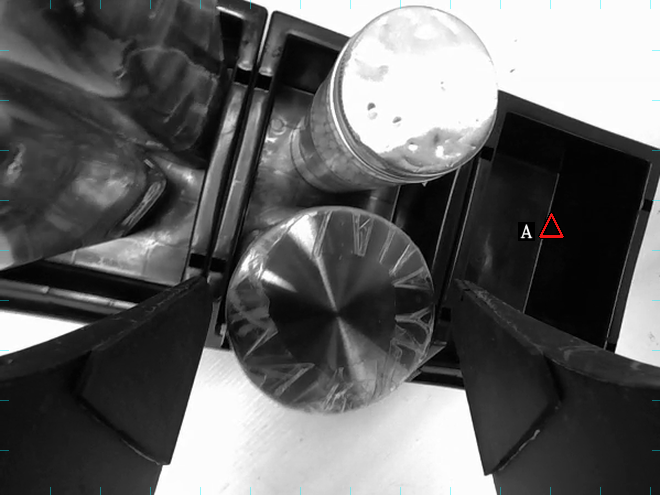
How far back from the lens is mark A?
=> Approx. 32.3 centimeters
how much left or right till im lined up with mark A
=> 16.0 centimeters right
